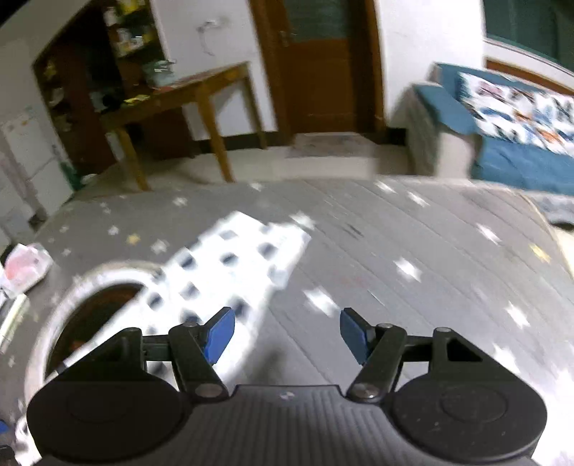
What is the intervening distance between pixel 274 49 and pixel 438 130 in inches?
53.36

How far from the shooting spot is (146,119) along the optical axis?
2.082m

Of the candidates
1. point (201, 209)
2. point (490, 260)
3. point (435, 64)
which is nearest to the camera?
point (490, 260)

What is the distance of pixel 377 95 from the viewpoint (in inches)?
62.04

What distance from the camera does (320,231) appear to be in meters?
0.330

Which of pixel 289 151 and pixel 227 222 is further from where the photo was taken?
pixel 289 151

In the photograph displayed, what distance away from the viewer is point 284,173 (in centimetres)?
175.0

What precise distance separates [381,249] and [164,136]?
2.523 metres

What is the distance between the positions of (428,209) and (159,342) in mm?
348

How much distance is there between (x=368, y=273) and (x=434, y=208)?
0.501 feet

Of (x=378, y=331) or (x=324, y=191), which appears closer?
(x=378, y=331)

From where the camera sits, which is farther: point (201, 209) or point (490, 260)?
point (201, 209)

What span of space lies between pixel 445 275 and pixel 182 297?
0.979 ft

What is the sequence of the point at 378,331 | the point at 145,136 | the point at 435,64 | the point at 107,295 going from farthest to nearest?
the point at 145,136
the point at 435,64
the point at 107,295
the point at 378,331

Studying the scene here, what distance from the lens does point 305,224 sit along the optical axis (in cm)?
34.2

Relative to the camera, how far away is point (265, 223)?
358 mm

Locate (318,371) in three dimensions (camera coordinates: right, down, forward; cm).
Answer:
(2.7, 10.5, 20.9)

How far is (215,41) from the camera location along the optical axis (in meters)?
1.480

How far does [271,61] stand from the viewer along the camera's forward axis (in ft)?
5.153

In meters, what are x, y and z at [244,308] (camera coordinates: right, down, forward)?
(-0.044, 0.061, 0.269)

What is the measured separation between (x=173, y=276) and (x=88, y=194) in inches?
120.26

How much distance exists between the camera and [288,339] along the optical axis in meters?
0.236

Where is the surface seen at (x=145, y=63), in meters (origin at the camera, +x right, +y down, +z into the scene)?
(-1.304, -1.710, 1.745)
